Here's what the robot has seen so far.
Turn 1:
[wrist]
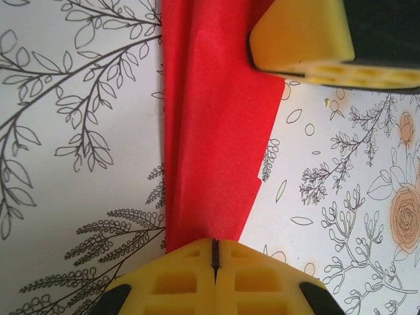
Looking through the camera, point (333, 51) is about 7.8 cm away.
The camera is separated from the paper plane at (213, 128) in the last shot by 9.6 cm.
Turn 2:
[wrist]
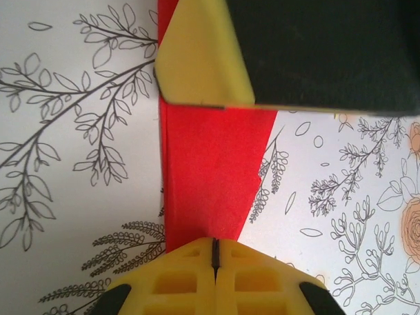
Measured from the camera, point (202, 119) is 9.7 cm away.
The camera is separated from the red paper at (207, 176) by 9.7 cm.
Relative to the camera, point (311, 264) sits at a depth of 12.0 cm.
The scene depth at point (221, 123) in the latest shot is 10.1 cm.
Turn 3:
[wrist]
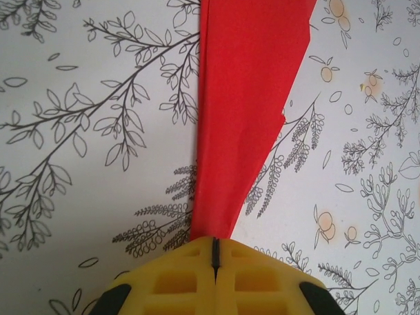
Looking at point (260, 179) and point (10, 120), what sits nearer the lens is point (10, 120).
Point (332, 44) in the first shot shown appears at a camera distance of 7.8 cm.
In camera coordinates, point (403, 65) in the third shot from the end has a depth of 7.4 cm.
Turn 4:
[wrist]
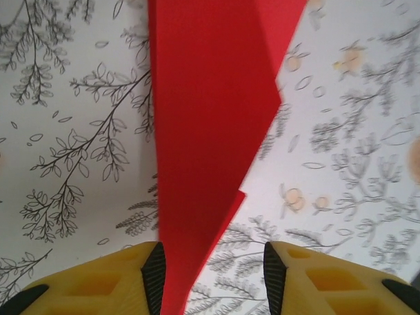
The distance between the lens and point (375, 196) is 16.9 cm.
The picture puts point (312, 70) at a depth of 15.0 cm.
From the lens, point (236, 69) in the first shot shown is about 10.2 cm away.
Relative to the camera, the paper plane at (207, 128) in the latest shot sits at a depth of 12.9 cm.
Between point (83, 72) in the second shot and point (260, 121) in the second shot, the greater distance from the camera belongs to point (260, 121) in the second shot.
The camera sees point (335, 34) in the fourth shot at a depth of 15.3 cm.
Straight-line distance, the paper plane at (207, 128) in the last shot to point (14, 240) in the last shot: 9.9 cm.
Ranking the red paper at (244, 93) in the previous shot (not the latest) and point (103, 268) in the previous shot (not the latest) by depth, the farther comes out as the red paper at (244, 93) in the previous shot (not the latest).
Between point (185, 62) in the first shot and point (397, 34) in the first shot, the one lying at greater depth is point (185, 62) in the first shot.
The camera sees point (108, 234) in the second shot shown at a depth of 8.2 cm.
